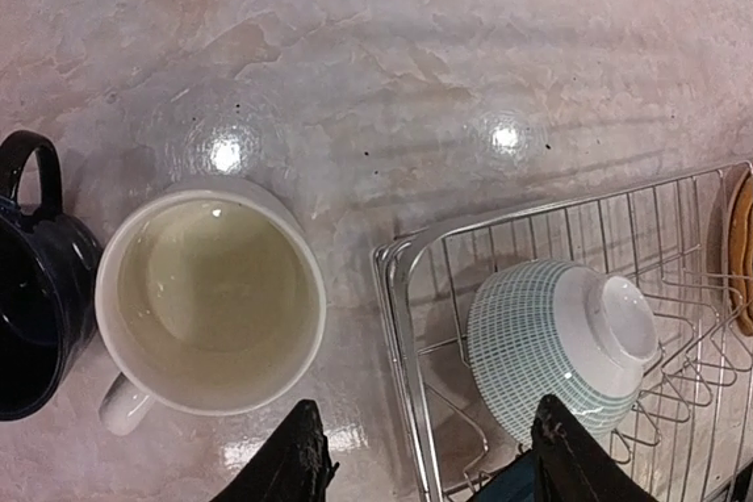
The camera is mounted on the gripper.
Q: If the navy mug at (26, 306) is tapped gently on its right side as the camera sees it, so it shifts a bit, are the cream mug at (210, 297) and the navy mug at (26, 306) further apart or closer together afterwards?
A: further apart
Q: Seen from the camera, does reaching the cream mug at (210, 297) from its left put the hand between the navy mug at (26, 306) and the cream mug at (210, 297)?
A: yes
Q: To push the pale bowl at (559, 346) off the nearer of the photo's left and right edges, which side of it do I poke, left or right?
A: left
